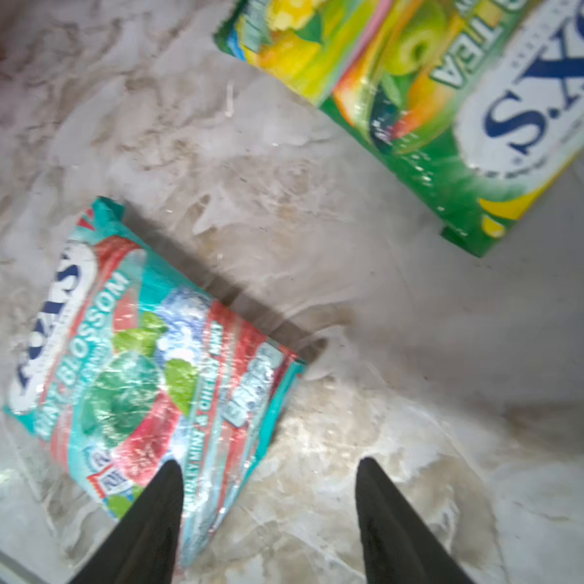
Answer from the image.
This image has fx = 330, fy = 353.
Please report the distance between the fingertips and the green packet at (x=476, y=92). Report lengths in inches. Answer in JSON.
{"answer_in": 5.5}
